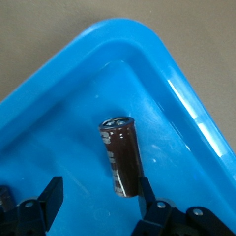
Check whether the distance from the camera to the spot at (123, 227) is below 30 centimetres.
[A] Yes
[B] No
A
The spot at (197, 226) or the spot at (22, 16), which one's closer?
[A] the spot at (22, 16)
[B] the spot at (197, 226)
B
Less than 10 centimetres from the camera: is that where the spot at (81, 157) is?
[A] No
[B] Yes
A
